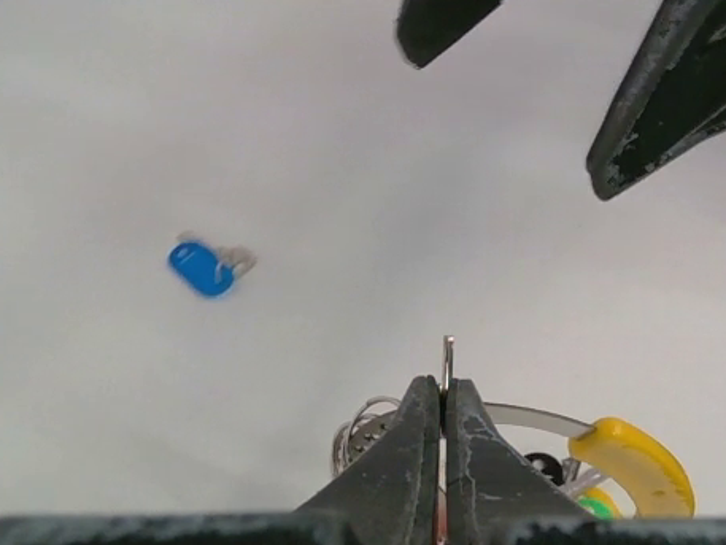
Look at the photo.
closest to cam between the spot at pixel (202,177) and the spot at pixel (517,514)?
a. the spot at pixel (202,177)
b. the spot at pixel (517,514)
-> b
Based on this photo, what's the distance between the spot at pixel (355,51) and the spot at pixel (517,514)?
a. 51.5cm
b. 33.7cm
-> a
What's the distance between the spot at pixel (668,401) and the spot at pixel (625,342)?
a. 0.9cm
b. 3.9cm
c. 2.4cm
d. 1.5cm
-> b
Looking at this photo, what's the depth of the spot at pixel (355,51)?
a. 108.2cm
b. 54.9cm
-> b
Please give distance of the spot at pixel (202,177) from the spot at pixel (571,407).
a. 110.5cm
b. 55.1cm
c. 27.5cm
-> c
